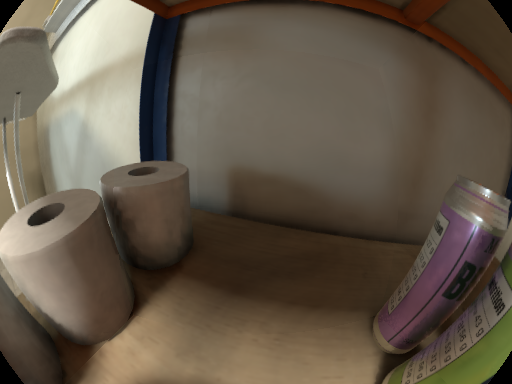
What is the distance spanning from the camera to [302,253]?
232mm

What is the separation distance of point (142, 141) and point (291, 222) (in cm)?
30.6

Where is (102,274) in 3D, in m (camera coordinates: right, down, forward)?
(-0.110, 0.059, 0.087)

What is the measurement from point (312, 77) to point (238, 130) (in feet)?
0.464

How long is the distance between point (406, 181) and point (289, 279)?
9.74 inches

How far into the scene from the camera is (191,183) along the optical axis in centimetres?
32.8

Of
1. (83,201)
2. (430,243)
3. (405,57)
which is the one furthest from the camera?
(405,57)

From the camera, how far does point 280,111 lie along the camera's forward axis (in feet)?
0.818

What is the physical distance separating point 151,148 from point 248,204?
8.57 inches

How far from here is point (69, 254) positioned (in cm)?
6.1

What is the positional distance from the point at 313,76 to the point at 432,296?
28.4 cm

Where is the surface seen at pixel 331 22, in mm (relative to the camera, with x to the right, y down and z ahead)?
(117, -263, 176)

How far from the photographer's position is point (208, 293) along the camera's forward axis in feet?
0.521

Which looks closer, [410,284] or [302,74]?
[410,284]

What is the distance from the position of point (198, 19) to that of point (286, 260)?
430mm

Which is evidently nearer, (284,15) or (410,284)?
(410,284)

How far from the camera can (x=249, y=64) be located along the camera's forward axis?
0.233 metres

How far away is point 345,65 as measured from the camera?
0.199 metres

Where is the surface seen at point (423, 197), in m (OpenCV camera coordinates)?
(0.301, 0.010, 0.227)

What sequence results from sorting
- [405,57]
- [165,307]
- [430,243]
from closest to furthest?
[430,243] < [165,307] < [405,57]

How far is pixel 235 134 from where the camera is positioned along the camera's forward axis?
10.92 inches

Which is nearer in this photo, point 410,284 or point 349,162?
point 410,284

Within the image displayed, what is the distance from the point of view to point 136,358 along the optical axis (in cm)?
7.6
